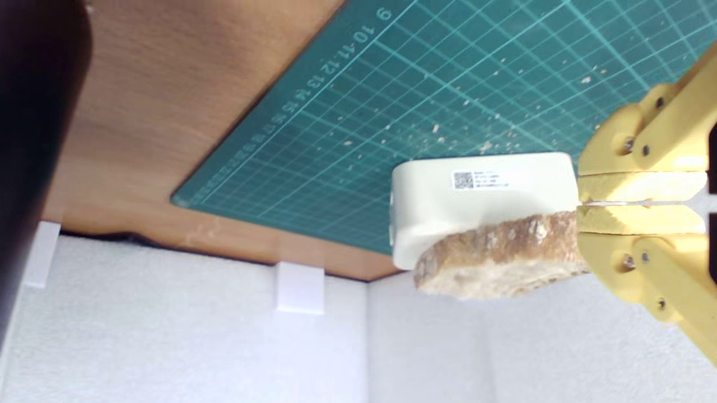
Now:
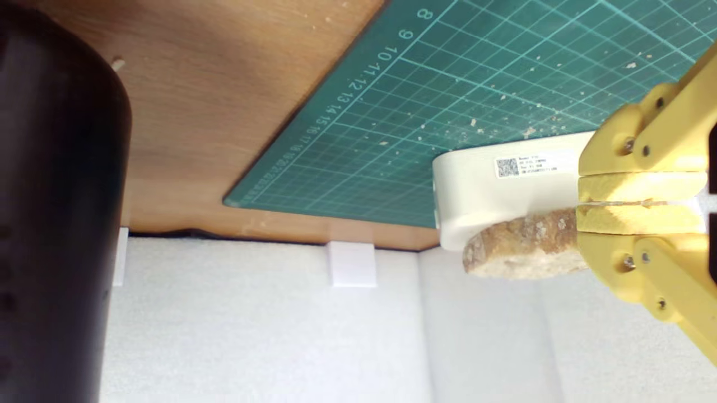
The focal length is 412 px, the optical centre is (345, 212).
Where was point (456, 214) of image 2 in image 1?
[412, 222]
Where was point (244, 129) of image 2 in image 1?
[206, 108]
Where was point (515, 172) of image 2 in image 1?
[470, 185]
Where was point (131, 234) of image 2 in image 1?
[62, 232]
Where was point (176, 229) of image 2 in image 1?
[112, 231]
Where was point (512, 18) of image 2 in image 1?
[484, 10]
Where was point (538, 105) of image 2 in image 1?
[496, 116]
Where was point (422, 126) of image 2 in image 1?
[387, 127]
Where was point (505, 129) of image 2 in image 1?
[464, 141]
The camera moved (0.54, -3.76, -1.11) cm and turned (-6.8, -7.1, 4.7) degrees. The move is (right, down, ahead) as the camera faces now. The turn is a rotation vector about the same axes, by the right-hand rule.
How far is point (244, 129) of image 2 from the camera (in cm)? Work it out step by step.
In image 1: (206, 108)
Lens distortion: small
With the camera's turn undone = (206, 108) rotated by (6.8, 7.1, -4.7) degrees = (247, 69)
Disparity in y = 69 - 129 = -60 px
Pixels from centre = 69 - 212 = -143 px
Depth = (focal length * move down - pixels from centre * move ahead) / disparity = (412 * (-3.76) - (-143) * (-1.11)) / (-60) = (-1549.12 - 158.73) / (-60) = -1707.85 / (-60) = 28.5 cm
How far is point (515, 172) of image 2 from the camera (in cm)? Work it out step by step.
In image 1: (470, 185)
Lens distortion: small
With the camera's turn undone = (470, 185) rotated by (6.8, 7.1, -4.7) degrees = (526, 120)
Disparity in y = 120 - 172 = -52 px
Pixels from centre = 120 - 212 = -92 px
Depth = (focal length * move down - pixels from centre * move ahead) / disparity = (412 * (-3.76) - (-92) * (-1.11)) / (-52) = (-1549.12 - 102.12) / (-52) = -1651.24 / (-52) = 31.8 cm
